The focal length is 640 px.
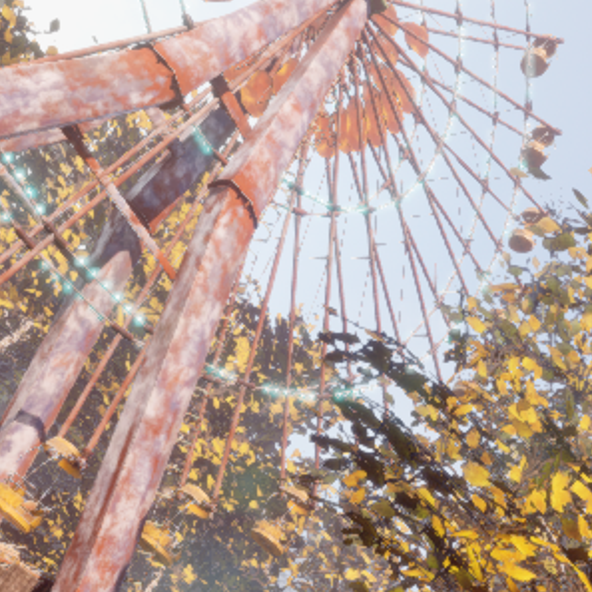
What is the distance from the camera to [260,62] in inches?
941

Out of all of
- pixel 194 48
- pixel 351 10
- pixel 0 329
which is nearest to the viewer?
pixel 194 48

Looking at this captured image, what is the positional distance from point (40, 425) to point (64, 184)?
1460 inches

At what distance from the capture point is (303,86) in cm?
2292

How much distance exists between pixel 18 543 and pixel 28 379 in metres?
18.1

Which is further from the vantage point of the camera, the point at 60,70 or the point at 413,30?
the point at 413,30

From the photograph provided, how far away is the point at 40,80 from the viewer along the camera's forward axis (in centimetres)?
1520

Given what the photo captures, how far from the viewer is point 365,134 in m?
28.6

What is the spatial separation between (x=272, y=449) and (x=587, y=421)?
44.4 metres

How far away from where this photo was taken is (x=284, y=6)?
877 inches

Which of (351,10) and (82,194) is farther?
(351,10)

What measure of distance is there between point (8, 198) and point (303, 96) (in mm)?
29846

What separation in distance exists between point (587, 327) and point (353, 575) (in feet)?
134

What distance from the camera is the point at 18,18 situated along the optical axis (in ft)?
97.4

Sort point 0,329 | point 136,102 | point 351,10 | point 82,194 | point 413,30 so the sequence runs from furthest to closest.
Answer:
point 0,329 > point 413,30 > point 351,10 > point 82,194 > point 136,102

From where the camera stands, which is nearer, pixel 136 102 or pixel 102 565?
pixel 102 565

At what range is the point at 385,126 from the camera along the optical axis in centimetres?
2958

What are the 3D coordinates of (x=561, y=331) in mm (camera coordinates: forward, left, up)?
(14996, -6209, -913)

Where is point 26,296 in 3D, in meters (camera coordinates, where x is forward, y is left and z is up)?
(45.08, 18.99, -0.22)

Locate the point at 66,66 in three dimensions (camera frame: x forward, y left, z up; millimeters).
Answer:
(15819, 5458, 5342)

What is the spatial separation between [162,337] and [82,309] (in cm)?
613

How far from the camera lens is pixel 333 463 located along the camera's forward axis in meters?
11.1

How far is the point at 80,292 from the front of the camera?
22.9 metres
